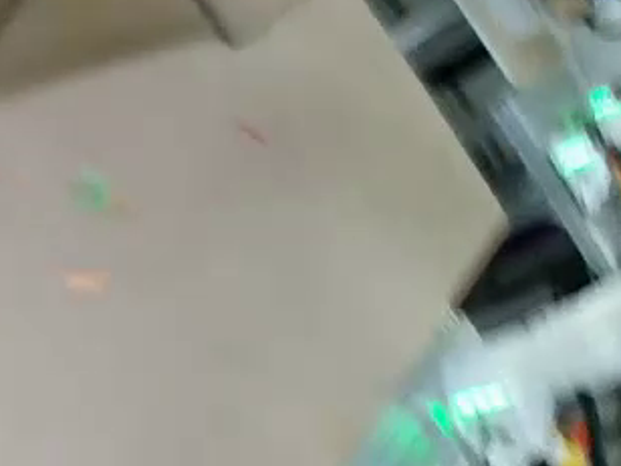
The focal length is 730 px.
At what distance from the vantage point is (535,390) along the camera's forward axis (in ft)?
3.01

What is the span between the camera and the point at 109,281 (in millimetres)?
505

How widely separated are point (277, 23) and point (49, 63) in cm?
35.4

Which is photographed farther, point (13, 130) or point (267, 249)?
point (267, 249)

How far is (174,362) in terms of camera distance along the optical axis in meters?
0.51

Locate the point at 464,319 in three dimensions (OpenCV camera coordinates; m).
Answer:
(0.239, 0.133, 1.111)

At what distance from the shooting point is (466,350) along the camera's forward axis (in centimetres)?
102.8

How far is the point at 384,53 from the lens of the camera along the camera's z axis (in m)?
1.04

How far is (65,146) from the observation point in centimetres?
53.1

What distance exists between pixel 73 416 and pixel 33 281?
93 millimetres

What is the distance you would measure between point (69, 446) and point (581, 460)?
0.85 meters

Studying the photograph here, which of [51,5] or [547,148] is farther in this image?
[547,148]

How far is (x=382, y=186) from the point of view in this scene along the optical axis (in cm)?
84.8

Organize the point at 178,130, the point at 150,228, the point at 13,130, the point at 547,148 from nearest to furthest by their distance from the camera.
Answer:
1. the point at 13,130
2. the point at 150,228
3. the point at 178,130
4. the point at 547,148

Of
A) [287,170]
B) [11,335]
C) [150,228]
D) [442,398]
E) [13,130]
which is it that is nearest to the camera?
[11,335]

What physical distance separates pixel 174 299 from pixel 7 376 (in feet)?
0.51

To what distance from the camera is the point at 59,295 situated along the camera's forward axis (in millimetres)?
469

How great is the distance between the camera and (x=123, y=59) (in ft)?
2.04

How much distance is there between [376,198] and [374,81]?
213 mm

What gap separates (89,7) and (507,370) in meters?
0.68

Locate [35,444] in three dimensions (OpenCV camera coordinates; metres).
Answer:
(-0.167, 0.122, 0.404)

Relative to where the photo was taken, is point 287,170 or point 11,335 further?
point 287,170

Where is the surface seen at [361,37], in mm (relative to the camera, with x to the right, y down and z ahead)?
(69, -275, 1001)
